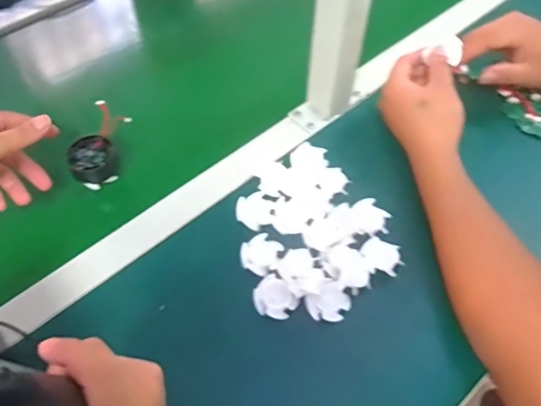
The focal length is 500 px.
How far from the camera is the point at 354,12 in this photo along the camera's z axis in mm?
489

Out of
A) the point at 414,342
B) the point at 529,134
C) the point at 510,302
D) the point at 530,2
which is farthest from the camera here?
the point at 530,2

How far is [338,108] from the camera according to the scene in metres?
0.608

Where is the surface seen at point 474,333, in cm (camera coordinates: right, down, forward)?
(16.8, 10.7, 42.2)

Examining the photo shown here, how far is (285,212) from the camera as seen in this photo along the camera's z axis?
0.527 m

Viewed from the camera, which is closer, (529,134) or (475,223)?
(475,223)

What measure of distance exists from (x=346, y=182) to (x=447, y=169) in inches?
4.14

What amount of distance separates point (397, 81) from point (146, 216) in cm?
31.1

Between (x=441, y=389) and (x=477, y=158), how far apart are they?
0.953 feet

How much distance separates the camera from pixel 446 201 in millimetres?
498

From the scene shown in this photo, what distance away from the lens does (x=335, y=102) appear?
1.951ft

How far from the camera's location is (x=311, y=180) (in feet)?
1.791

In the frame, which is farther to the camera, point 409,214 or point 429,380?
point 409,214

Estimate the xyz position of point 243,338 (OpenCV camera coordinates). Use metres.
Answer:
(-0.025, 0.125, 0.470)

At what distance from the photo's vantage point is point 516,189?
58.6cm

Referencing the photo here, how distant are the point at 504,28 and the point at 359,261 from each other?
1.044 ft

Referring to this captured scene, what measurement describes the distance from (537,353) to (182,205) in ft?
1.148

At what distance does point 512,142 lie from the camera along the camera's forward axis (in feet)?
1.991

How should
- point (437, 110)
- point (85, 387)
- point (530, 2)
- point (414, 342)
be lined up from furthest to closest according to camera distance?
point (530, 2)
point (437, 110)
point (414, 342)
point (85, 387)

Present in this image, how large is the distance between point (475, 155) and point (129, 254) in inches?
16.58

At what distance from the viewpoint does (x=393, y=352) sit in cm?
46.2

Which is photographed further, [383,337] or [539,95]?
[539,95]

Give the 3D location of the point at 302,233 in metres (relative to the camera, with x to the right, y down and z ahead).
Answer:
(0.032, 0.031, 0.514)
